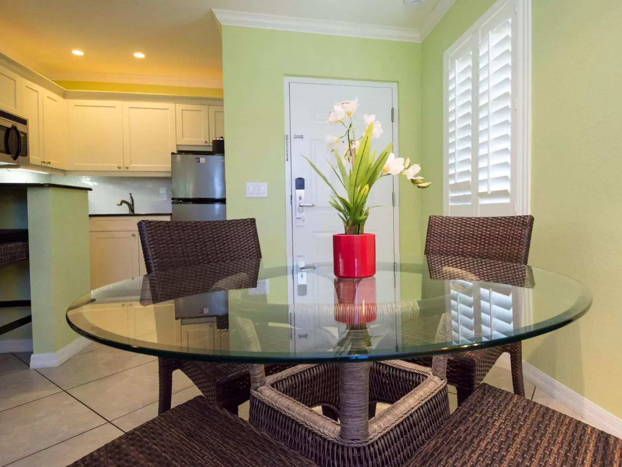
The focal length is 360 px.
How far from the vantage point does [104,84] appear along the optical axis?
4281 mm

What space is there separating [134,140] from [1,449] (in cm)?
347

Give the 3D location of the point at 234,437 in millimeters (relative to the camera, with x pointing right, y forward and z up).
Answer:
(-138, 656, -368)

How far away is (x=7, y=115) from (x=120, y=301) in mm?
3480

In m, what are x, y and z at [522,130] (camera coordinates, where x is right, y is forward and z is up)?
(1.09, 1.87, 0.53)

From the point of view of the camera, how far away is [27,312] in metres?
2.48

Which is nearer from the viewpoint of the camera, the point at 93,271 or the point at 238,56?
the point at 238,56

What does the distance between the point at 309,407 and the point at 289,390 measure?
0.11m

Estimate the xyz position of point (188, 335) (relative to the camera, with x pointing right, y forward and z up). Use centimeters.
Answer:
(-21, 62, -17)

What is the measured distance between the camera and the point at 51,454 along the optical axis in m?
1.40

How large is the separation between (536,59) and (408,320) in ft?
5.84

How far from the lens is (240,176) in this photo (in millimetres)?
2784

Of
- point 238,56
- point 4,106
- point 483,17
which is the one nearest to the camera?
point 483,17

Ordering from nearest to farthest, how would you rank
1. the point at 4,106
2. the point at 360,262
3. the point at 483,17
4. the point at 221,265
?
the point at 360,262 < the point at 221,265 < the point at 483,17 < the point at 4,106

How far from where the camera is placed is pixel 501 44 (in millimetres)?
2004

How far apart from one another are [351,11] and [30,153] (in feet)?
11.0

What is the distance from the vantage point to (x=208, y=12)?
9.23ft

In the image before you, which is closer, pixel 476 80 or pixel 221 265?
pixel 221 265

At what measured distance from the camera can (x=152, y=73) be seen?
425 cm

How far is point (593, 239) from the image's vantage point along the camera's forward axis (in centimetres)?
150

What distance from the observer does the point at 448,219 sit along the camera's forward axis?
1.68 metres

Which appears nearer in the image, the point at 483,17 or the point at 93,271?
the point at 483,17

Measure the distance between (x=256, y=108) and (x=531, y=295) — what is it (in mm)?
2443
